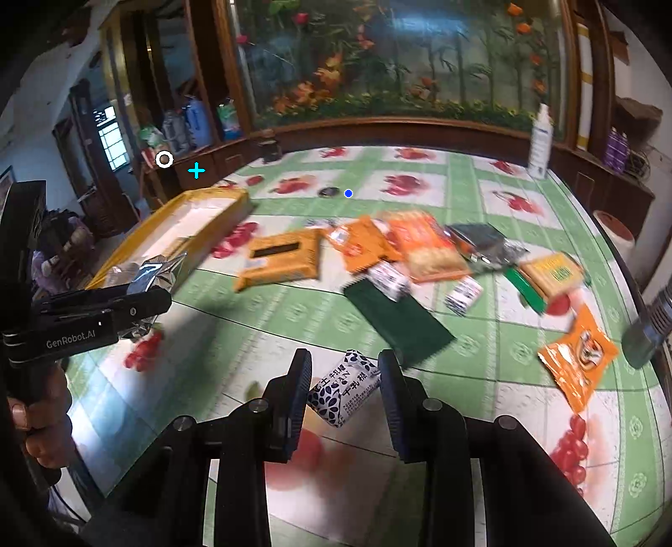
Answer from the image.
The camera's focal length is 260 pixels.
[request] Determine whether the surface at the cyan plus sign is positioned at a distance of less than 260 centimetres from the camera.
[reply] Yes
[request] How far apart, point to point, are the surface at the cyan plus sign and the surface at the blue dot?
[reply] ~148.2 centimetres
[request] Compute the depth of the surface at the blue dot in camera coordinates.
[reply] ~39.6 centimetres
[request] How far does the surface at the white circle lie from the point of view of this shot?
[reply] ~141.1 centimetres
